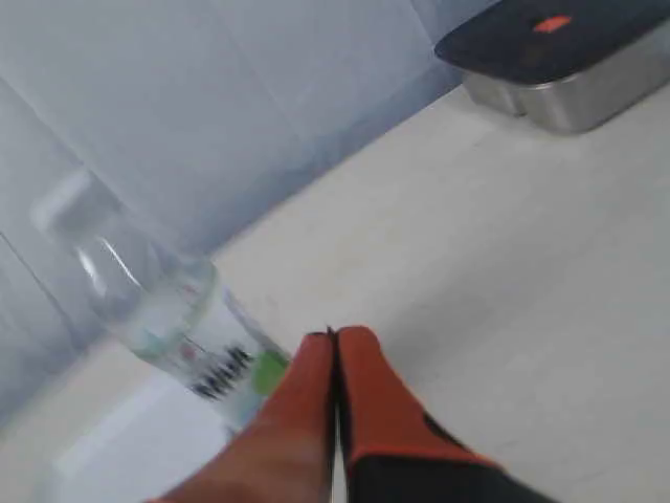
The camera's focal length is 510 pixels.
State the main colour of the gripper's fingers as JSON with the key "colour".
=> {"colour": "red"}
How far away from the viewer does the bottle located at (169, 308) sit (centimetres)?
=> 30.0 centimetres
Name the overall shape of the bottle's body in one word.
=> Cylindrical
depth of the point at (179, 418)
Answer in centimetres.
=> 45.0 centimetres
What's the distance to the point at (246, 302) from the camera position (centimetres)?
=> 54.0 centimetres
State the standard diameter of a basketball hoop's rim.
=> A standard basketball rim is 18 inches (about 46 cm) in diameter.
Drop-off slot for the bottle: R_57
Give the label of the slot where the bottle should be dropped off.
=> Slot R_57
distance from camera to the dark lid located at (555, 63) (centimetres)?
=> 46.6 centimetres
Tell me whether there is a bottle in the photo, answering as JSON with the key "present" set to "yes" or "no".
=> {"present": "yes"}
